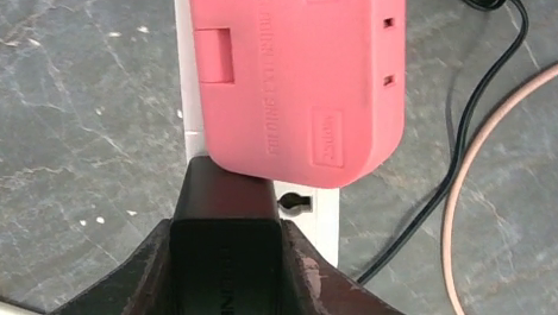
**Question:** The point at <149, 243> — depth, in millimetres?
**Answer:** 118

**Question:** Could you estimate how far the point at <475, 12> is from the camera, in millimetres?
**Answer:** 180

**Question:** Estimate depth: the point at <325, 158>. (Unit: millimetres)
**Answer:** 132

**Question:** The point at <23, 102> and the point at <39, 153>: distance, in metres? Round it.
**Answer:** 0.02

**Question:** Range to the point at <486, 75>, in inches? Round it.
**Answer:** 7

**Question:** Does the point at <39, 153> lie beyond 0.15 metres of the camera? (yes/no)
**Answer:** yes

